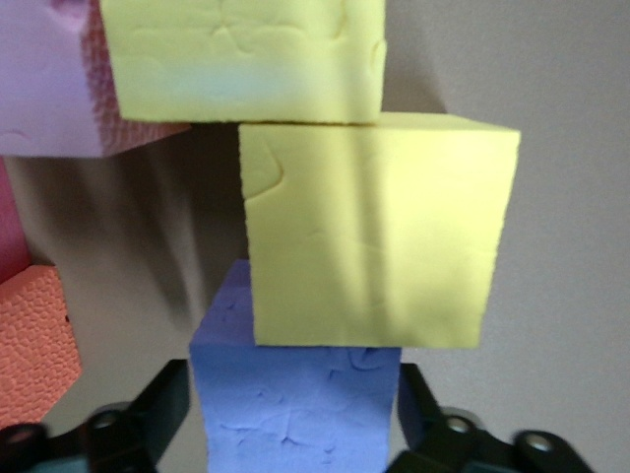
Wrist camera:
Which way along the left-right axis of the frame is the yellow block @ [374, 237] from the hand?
Right.
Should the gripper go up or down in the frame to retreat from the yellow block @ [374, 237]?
Down.
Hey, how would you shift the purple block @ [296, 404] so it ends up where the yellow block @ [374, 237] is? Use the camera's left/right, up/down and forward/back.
2.0 centimeters right / 5.1 centimeters up / 2.4 centimeters back.
